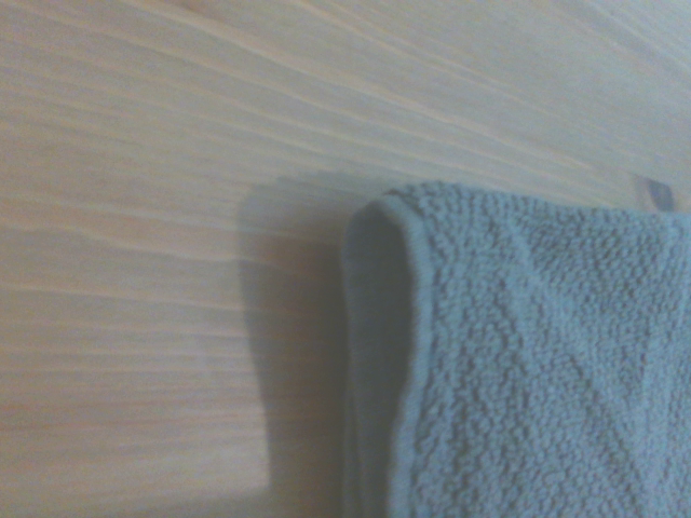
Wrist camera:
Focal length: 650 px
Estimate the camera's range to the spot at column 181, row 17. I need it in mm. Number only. 143
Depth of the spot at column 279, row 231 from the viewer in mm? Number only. 153
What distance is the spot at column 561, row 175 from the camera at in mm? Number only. 235
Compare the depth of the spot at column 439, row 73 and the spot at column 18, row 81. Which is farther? spot at column 439, row 73
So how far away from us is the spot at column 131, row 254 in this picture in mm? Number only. 130
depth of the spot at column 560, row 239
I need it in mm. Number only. 192
